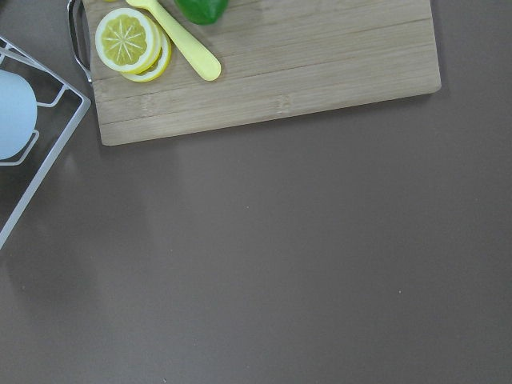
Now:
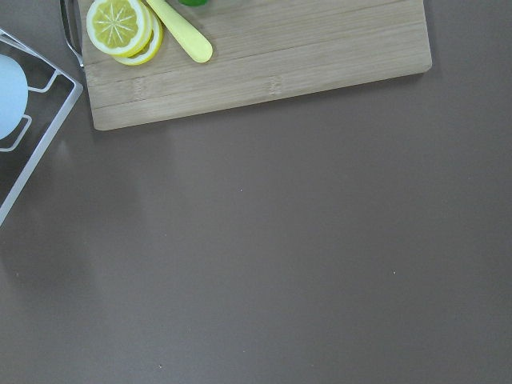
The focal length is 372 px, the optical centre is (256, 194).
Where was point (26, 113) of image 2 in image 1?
[33, 128]
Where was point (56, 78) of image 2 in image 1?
[64, 92]
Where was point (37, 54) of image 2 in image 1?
[45, 69]
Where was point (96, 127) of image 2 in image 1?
[104, 143]
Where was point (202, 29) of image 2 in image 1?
[210, 47]
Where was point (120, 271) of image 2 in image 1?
[126, 286]
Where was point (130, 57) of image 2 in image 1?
[138, 74]
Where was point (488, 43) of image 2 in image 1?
[497, 64]
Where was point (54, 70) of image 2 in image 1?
[62, 84]
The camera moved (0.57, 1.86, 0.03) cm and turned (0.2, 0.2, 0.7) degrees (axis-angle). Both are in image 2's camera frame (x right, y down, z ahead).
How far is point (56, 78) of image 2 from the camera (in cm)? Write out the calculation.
Same point in image 1: (64, 92)
Lens distortion: small
Without the rotation = (64, 92) rotated by (-0.2, -0.2, -0.7) degrees = (61, 96)
Shift in y = 96 - 78 = 18 px
Pixels from centre = 96 - 194 = -98 px
Depth = (focal length * move down - pixels from centre * move ahead) / shift = (372 * 1.86 - (-98) * 0.03) / 18 = (691.92 - (-2.94)) / 18 = 694.86 / 18 = 38.6 cm
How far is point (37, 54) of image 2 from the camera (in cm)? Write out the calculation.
Same point in image 1: (45, 69)
Lens distortion: small
Without the rotation = (45, 69) rotated by (-0.2, -0.2, -0.7) degrees = (42, 73)
Shift in y = 73 - 54 = 19 px
Pixels from centre = 73 - 194 = -121 px
Depth = (focal length * move down - pixels from centre * move ahead) / shift = (372 * 1.86 - (-121) * 0.03) / 19 = (691.92 - (-3.63)) / 19 = 695.55 / 19 = 36.6 cm
